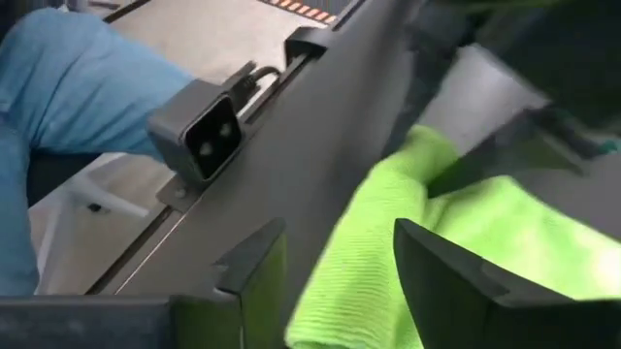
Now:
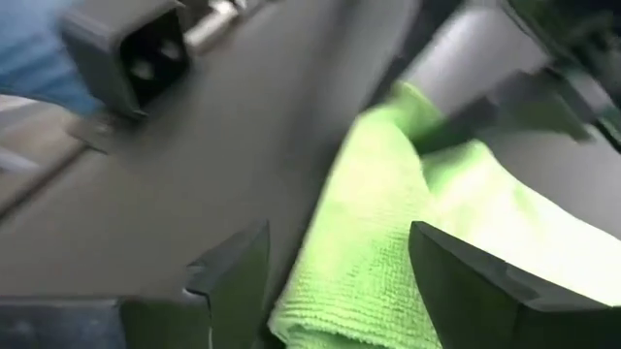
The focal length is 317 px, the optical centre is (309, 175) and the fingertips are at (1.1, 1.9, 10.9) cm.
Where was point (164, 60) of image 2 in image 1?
[221, 138]
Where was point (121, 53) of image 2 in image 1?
[187, 141]
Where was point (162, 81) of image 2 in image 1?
[222, 155]
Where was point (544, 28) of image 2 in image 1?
[532, 83]
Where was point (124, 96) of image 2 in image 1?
[195, 170]
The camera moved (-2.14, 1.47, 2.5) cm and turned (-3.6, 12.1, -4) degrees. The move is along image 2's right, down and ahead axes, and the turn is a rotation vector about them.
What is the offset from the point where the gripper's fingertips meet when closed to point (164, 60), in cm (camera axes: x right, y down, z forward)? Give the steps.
Match in image 1: (221, 138)
Lens distortion: small
Without the rotation = (221, 138) rotated by (3.6, -12.1, 4) degrees = (146, 104)
Parallax in y = 104 − 60 = 44 px
Pixels from centre = 104 − 175 = -71 px
Depth = (focal length × move down − pixels from centre × move ahead) ÷ parallax = (317 × 1.47 − (-71) × 2.5) ÷ 44 = (465.99 − (-177.5)) ÷ 44 = 643.49 ÷ 44 = 14.6 cm
Right of the camera = (x − centre x) × depth ÷ focal length = (164 − 309) × 14.6 ÷ 317 = -6.7 cm
Down from the camera = (y − centre y) × depth ÷ focal length = (60 − 175) × 14.6 ÷ 317 = -5.3 cm
Offset = (right, down, depth) − fingertips = (-6.7, -5.3, 14.6) − (1.1, 1.9, 10.9) = (-7.8, -7.2, 3.7) cm
Is that point where the fingertips would close? no
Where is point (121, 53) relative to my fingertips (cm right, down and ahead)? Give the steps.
Match in image 1: (187, 141)
Lens distortion: small
Without the rotation = (187, 141) rotated by (3.6, -12.1, 4) degrees = (104, 103)
Parallax in y = 103 − 53 = 50 px
Pixels from centre = 103 − 175 = -72 px
Depth = (focal length × move down − pixels from centre × move ahead) ÷ parallax = (317 × 1.47 − (-72) × 2.5) ÷ 50 = (465.99 − (-180)) ÷ 50 = 645.99 ÷ 50 = 12.9 cm
Right of the camera = (x − centre x) × depth ÷ focal length = (121 − 309) × 12.9 ÷ 317 = -7.7 cm
Down from the camera = (y − centre y) × depth ÷ focal length = (53 − 175) × 12.9 ÷ 317 = -5.0 cm
Offset = (right, down, depth) − fingertips = (-7.7, -5.0, 12.9) − (1.1, 1.9, 10.9) = (-8.8, -6.9, 2.0) cm
Is that point where the fingertips would close? no
